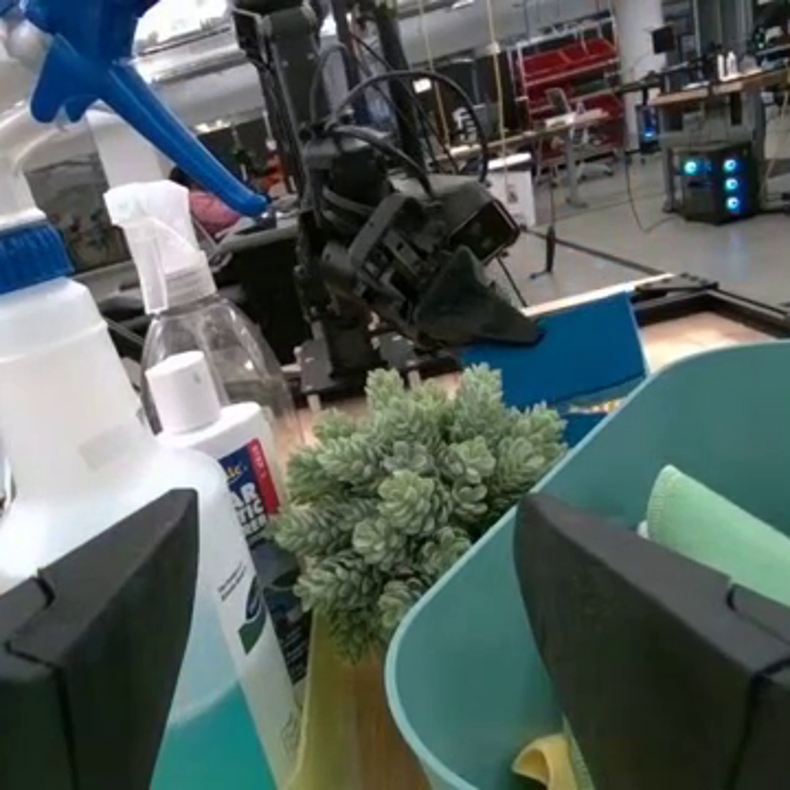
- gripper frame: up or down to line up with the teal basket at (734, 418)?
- down
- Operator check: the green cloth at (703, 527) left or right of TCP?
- right
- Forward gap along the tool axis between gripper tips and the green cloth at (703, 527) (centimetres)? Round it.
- about 11 centimetres
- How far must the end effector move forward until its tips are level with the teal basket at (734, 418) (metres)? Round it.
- about 0.21 metres
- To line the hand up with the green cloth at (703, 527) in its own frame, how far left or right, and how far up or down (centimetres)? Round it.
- right by 12 centimetres / down by 7 centimetres
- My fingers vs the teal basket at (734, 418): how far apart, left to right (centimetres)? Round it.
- right by 19 centimetres
